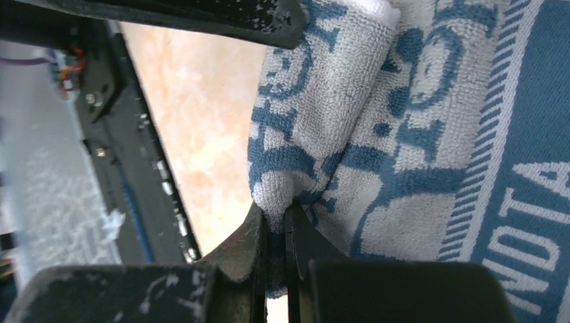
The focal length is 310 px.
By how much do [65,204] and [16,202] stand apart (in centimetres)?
24.5

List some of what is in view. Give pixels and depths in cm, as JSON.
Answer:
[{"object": "cloth", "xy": [430, 133], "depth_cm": 10.2}]

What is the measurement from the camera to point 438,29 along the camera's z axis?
0.101 m

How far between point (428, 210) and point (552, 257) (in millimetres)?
36

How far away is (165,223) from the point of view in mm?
252

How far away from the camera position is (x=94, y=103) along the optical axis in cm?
28.6

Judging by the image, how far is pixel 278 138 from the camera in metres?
0.116

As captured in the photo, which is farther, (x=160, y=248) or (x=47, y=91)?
(x=47, y=91)

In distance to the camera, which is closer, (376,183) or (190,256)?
(376,183)

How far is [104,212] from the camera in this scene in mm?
309

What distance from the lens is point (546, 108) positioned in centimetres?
8.9

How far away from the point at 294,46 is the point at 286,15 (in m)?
0.011

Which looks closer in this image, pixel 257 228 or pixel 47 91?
pixel 257 228

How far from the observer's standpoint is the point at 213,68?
7.76 inches

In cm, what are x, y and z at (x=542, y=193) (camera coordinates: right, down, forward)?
(7.8, 1.0, 9.0)

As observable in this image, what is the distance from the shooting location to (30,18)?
258 millimetres

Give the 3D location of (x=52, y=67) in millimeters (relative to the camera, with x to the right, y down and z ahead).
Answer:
(-270, -109, 359)

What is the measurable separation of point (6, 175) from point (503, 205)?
0.742 m
